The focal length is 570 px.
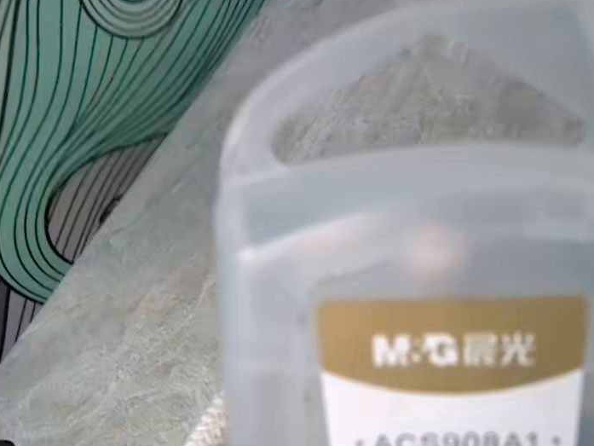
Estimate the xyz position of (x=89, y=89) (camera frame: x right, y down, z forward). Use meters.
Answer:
(-0.181, -0.108, 0.610)

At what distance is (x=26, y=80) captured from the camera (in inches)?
22.52

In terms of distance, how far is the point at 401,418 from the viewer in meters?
0.053

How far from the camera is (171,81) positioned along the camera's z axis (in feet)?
2.173

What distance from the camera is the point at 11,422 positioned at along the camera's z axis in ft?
1.721

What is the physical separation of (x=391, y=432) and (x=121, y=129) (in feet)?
2.033

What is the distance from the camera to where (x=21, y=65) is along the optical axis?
56.5 centimetres

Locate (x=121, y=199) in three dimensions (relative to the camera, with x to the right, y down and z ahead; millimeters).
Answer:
(-172, -17, 660)

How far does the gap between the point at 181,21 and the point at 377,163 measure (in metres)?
0.624

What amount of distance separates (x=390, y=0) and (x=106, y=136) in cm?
30.3

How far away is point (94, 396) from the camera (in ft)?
1.665

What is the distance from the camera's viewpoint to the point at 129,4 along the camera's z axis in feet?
1.999

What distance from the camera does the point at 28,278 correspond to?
0.619 meters

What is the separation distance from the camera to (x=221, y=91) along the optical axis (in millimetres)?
615

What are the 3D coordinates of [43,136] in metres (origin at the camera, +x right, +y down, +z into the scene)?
(-0.216, -0.065, 0.594)
